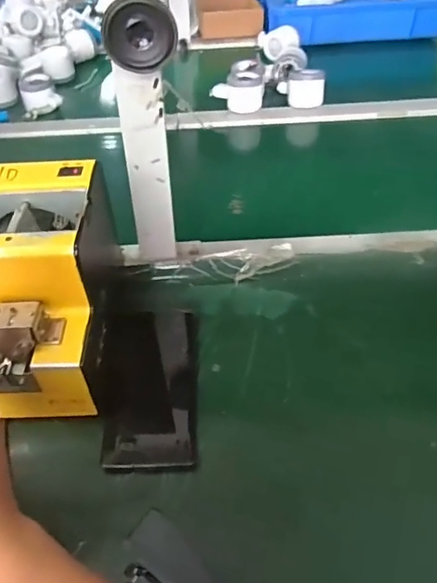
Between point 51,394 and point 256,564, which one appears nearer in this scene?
point 256,564

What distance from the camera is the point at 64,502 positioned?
0.384 metres

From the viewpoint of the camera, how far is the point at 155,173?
1.560ft

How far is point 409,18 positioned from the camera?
993 mm

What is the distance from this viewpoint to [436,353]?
462mm

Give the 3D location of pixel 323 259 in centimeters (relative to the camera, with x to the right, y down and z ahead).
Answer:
(11.5, -3.5, 54.5)

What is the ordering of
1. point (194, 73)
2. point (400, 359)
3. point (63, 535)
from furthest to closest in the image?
point (194, 73) > point (400, 359) > point (63, 535)

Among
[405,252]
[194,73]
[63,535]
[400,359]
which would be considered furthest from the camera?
[194,73]

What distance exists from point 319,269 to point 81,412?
0.925 feet

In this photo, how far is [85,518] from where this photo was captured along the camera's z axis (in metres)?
0.373

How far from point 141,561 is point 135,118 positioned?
0.342m

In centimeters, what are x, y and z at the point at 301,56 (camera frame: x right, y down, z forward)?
(15.0, -42.2, 88.1)

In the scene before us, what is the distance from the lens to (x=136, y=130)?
0.444m

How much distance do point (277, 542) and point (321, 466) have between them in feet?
0.224

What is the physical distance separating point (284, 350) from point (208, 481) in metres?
0.143

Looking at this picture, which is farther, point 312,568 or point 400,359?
point 400,359

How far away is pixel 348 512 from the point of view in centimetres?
40.2

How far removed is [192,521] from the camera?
1.223 feet

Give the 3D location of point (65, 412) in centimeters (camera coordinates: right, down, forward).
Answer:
(-13.1, 10.3, 42.3)

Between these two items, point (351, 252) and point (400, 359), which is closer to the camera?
point (400, 359)

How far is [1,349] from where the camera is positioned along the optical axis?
40.0 cm

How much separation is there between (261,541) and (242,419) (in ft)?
0.300

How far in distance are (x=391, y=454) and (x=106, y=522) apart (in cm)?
23.2
